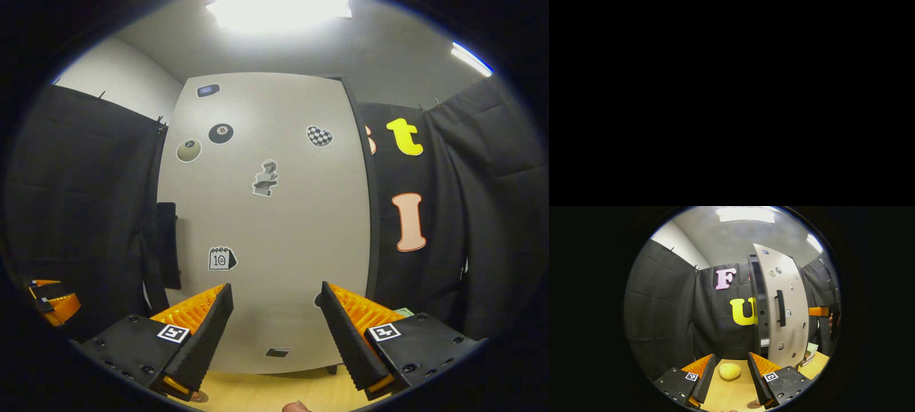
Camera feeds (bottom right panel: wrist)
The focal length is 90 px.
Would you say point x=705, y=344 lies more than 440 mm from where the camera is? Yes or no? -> yes
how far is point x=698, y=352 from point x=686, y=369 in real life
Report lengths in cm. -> 111.2 cm or so.
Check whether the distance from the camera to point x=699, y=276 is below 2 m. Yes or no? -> yes
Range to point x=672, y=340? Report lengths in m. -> 0.743 m or so.
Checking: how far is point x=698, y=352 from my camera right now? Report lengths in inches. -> I'd estimate 39.6 in.
